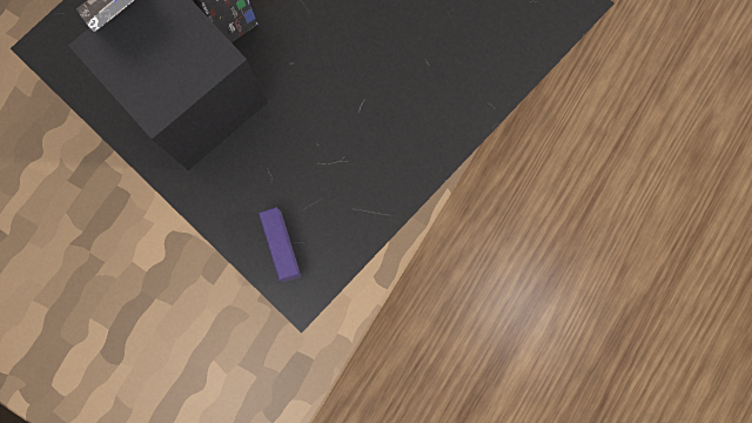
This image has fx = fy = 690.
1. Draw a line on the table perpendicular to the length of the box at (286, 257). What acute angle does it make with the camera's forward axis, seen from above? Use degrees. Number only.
72
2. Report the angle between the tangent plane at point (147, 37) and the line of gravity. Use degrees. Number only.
90
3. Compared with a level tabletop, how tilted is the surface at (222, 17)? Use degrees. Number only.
90
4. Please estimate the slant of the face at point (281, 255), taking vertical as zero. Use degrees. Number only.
90
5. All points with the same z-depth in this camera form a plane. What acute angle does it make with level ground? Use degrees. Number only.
10
